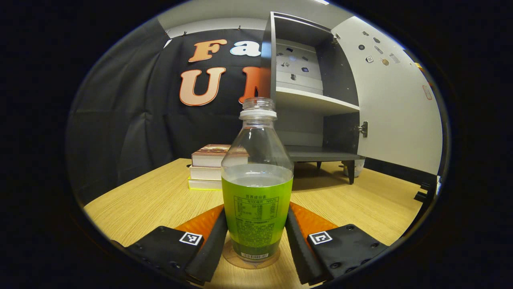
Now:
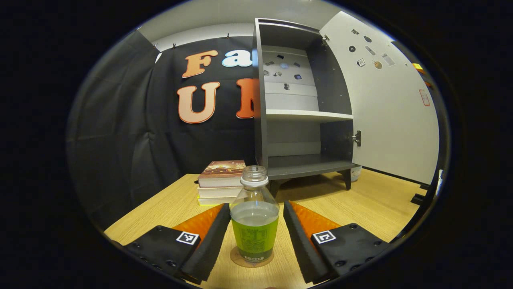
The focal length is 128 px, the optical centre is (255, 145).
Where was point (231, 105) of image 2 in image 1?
[234, 91]
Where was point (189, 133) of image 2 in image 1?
[187, 115]
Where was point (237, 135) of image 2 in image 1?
[237, 121]
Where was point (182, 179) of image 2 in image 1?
[174, 162]
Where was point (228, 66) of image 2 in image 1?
[236, 54]
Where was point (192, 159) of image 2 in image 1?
[186, 143]
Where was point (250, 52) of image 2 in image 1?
[259, 44]
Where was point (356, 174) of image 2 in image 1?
[359, 170]
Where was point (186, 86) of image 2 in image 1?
[191, 70]
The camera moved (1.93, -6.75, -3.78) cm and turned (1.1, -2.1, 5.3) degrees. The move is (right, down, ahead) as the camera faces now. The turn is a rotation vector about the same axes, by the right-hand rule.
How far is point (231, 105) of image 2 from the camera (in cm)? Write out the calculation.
Same point in image 1: (234, 91)
Lens distortion: too large to triangulate
Depth ≈ 78.0 cm
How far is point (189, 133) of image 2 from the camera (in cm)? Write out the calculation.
Same point in image 1: (187, 115)
Lens distortion: too large to triangulate
Depth ≈ 79.6 cm
